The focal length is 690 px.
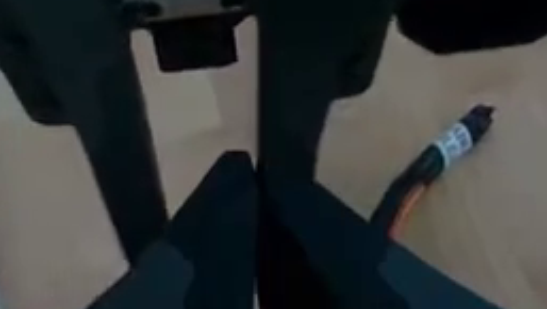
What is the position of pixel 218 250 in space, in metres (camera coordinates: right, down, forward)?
(-0.006, 0.010, 0.074)

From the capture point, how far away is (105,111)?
0.14 m

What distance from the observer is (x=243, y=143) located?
1.012 ft

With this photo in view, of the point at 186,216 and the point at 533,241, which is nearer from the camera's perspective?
the point at 186,216

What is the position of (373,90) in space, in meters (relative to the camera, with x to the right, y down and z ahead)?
(0.045, -0.030, 0.324)

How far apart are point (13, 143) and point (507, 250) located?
0.22 meters

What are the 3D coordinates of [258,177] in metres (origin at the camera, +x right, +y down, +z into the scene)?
(-0.002, 0.003, 0.096)

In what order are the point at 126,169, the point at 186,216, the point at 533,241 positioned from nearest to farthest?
the point at 186,216, the point at 126,169, the point at 533,241

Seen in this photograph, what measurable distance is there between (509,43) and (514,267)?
0.346ft

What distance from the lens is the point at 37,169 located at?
311 millimetres

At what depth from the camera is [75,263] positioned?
0.924 feet

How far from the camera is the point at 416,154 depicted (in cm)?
30.4

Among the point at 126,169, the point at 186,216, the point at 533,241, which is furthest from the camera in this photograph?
the point at 533,241

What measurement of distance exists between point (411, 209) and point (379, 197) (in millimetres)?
13

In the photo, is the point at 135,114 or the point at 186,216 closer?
the point at 186,216

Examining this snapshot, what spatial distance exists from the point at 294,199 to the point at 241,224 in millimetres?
11

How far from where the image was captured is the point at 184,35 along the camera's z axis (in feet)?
0.59

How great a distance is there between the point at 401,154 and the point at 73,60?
0.19 meters

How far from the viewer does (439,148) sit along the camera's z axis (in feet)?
0.96

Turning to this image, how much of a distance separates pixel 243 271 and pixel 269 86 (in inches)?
3.11

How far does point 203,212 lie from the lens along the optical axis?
8.3cm

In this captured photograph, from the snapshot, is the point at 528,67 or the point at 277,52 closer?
the point at 277,52

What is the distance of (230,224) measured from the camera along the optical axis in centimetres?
8.0
